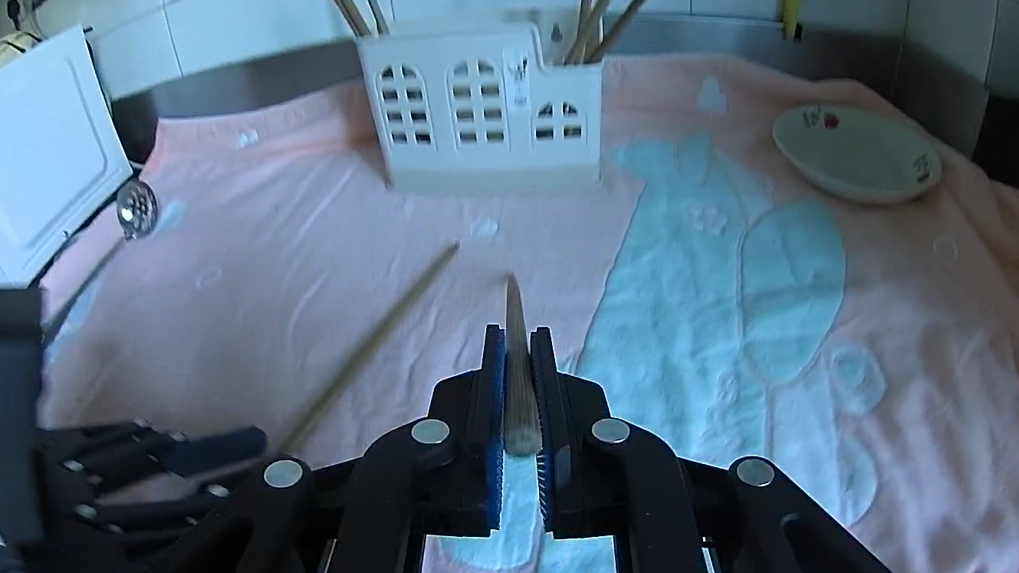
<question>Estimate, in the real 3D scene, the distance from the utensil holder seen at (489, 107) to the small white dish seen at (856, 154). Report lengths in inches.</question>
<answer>14.7in</answer>
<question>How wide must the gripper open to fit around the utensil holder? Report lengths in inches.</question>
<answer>7.3in</answer>
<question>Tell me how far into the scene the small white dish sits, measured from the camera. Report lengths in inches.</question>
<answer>15.2in</answer>
